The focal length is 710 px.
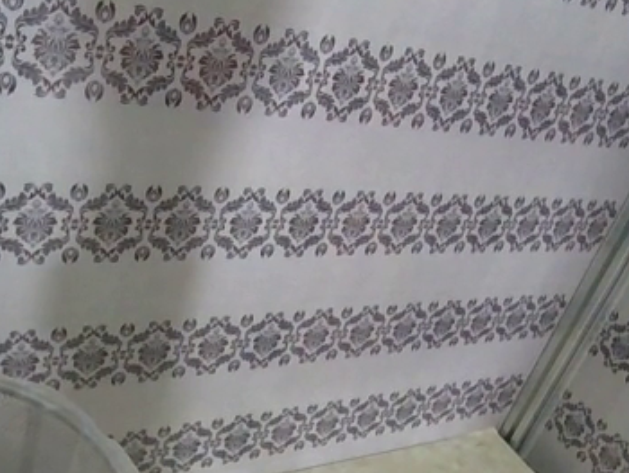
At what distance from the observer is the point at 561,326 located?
3.155ft

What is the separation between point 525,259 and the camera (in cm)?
84.8

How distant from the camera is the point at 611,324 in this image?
923mm

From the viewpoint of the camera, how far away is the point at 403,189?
688 millimetres

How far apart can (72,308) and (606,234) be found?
2.142 ft

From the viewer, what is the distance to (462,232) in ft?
2.511

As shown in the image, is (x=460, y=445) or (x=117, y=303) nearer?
(x=117, y=303)

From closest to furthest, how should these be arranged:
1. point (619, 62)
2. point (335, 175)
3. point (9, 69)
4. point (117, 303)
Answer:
point (9, 69), point (117, 303), point (335, 175), point (619, 62)

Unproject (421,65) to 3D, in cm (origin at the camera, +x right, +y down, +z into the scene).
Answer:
(9.1, -14.7, 62.0)

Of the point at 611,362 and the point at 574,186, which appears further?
the point at 611,362

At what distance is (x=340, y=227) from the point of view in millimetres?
674

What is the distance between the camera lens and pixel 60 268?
54.3 cm

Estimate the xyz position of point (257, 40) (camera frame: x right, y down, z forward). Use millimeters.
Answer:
(-43, -146, 529)

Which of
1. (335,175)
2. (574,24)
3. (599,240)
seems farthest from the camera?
(599,240)

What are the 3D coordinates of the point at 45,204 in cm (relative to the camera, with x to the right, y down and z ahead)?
(-19.9, -2.4, 50.9)

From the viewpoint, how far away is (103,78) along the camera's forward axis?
1.586ft

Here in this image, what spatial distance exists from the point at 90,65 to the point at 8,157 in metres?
0.086

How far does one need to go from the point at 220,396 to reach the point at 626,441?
0.533m

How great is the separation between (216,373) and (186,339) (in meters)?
0.063

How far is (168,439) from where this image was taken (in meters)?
0.708

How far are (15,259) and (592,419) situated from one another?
0.764 meters

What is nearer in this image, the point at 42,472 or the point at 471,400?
the point at 42,472

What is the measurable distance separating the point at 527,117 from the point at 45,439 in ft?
1.756
